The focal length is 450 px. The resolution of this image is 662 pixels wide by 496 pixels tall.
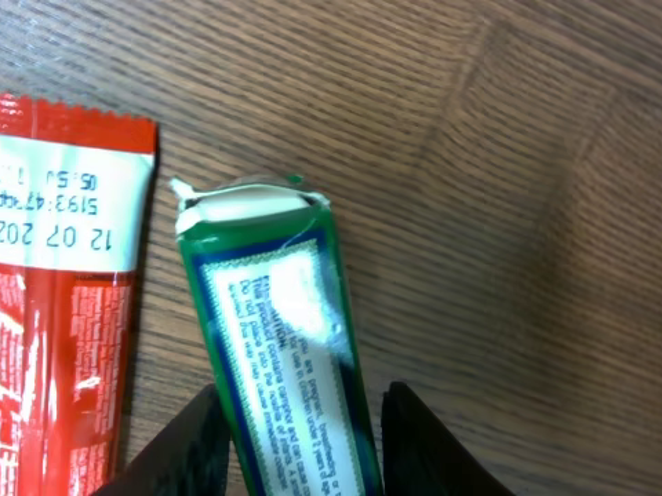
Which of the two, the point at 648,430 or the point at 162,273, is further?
the point at 648,430

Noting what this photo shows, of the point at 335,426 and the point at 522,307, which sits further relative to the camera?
the point at 522,307

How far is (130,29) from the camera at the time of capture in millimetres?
89

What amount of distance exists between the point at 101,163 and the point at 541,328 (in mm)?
115

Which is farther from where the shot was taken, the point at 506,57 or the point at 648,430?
the point at 648,430

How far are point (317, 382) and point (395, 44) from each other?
0.240ft

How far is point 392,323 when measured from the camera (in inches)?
4.50

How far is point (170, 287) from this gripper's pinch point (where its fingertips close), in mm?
41

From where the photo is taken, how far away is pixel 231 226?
7.6 centimetres

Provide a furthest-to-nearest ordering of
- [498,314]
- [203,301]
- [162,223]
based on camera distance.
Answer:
[498,314] → [162,223] → [203,301]

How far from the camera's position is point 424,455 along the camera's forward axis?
6.6 cm

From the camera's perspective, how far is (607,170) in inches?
4.53

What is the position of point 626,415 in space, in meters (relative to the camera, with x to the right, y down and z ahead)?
(0.087, 0.049, 0.134)

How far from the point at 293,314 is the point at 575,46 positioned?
91 mm

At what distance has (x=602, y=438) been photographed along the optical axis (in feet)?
0.442

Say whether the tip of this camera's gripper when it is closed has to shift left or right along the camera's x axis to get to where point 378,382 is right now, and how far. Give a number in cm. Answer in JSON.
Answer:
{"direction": "right", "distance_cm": 1.8}

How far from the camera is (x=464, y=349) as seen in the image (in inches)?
4.71

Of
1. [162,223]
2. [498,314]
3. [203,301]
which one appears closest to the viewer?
[203,301]

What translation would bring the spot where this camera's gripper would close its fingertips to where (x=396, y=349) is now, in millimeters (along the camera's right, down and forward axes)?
(23, -8, 21)

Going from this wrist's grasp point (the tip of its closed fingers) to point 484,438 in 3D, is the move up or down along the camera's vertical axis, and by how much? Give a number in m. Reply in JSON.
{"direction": "down", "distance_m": 0.020}

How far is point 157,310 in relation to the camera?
4.05 inches

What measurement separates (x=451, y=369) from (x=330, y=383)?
51mm

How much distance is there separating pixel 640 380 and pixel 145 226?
14.2 cm

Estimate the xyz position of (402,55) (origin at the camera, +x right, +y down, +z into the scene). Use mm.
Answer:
(16, -43, 100)

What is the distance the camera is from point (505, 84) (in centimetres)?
10.5

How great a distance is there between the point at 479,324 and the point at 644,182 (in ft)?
0.182

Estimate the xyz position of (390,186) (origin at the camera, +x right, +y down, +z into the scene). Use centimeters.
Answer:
(1.4, -1.4, 10.6)
